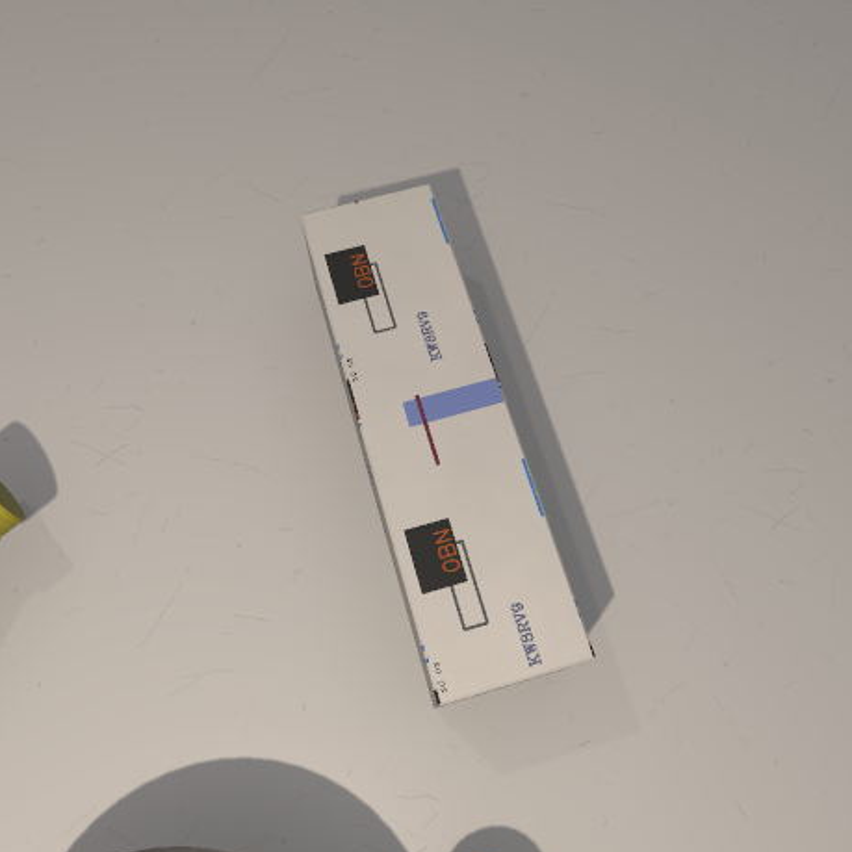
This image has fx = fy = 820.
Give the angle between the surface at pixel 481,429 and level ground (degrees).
0 deg
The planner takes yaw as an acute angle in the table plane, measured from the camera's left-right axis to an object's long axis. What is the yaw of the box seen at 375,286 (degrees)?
74 deg
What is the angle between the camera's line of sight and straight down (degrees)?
20 deg
